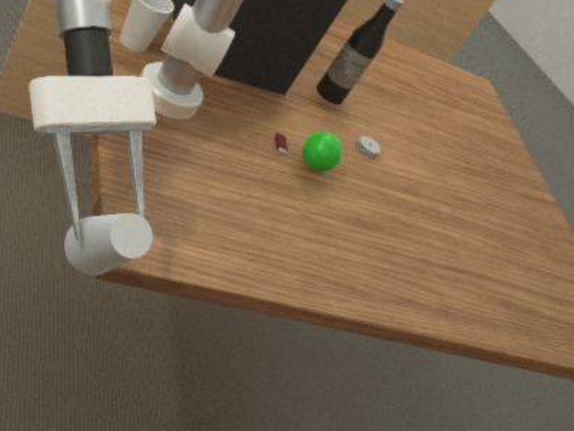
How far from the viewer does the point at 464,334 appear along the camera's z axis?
1365mm

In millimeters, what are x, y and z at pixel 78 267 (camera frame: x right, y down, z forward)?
(-241, 59, 1008)

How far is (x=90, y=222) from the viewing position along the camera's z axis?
981 mm

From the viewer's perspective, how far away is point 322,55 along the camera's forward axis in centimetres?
179.1

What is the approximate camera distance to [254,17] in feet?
4.763

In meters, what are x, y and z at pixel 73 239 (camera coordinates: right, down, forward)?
(-0.243, 0.028, 0.994)

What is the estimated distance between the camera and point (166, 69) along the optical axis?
4.384 feet

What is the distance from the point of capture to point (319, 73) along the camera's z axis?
1727 millimetres

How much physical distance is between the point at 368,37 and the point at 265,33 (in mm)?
211

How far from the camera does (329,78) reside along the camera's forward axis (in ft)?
5.397

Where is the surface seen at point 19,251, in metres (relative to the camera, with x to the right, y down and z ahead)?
(-0.592, 0.079, 1.929)

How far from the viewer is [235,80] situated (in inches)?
60.67

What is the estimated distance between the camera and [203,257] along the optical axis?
1.180 meters

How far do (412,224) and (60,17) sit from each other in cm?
75.2

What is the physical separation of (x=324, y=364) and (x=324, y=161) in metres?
0.881
